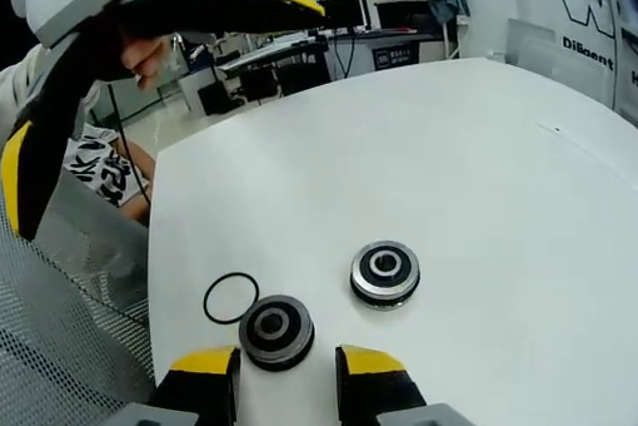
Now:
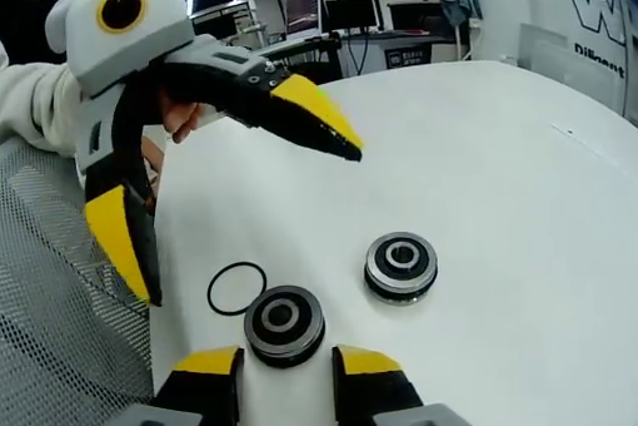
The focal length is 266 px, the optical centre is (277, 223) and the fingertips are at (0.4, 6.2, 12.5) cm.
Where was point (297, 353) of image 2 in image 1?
[289, 357]
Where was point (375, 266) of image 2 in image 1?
[360, 274]
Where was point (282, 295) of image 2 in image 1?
[273, 304]
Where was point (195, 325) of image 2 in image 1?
[193, 333]
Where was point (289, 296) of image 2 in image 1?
[280, 305]
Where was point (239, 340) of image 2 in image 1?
[235, 342]
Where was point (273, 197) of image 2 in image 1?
[262, 206]
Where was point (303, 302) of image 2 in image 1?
[293, 311]
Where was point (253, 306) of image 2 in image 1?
[247, 314]
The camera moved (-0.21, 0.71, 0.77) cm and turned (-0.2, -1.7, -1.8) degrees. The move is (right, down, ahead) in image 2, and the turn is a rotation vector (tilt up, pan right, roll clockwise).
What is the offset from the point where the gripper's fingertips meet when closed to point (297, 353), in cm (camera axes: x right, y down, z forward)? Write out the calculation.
In image 1: (289, 357)
Lens distortion: too large to triangulate
Depth by eye: about 11.5 cm
Right of the camera: about 0.9 cm
Down from the camera: about 6.1 cm
From the fingertips = (right, down, depth) - fingertips = (0.9, 6.1, 11.5) - (0.4, 6.2, 12.5) = (0.5, -0.1, -1.0) cm
If I closed now, would that point be between the fingertips? yes
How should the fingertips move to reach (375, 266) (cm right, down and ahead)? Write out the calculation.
In image 1: (360, 274)
Lens distortion: too large to triangulate
Depth by eye: about 13.7 cm
Right of the camera: about 5.3 cm
Down from the camera: about 2.3 cm
From the fingertips = (right, down, depth) - fingertips = (5.3, 2.3, 13.7) - (0.4, 6.2, 12.5) = (4.9, -3.9, 1.2) cm
If I closed now, would that point be between the fingertips? no
